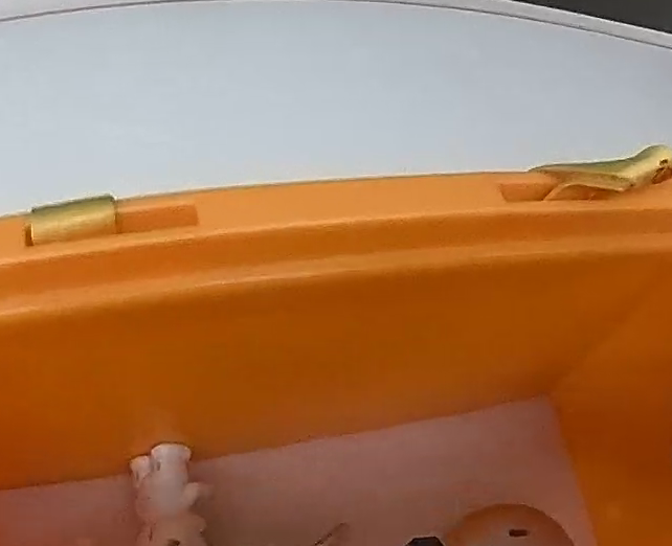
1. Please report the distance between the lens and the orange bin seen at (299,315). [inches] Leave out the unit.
6.7
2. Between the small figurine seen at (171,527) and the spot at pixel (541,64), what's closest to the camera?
small figurine seen at (171,527)
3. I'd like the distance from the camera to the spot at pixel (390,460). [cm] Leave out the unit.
25.8
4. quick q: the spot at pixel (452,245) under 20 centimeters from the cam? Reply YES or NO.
YES
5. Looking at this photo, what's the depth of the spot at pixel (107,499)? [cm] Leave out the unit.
22.3
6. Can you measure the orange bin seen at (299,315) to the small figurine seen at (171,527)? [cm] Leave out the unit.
9.3
